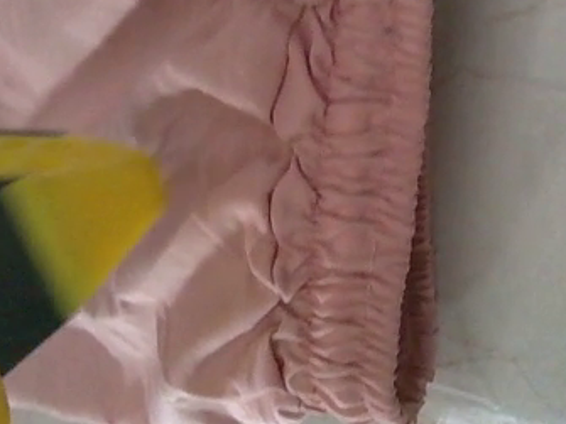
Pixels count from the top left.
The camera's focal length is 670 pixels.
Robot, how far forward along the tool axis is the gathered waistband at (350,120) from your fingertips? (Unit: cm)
Roughly 9 cm.

